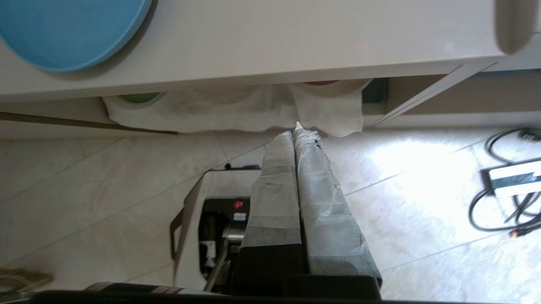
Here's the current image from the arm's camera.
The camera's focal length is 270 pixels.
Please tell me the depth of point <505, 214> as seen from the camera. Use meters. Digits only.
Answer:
0.981
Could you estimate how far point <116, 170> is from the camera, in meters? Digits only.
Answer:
1.356
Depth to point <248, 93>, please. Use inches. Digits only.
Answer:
27.0
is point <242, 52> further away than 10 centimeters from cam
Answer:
Yes.
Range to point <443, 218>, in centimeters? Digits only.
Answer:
102.6
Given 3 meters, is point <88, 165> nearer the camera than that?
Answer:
Yes.
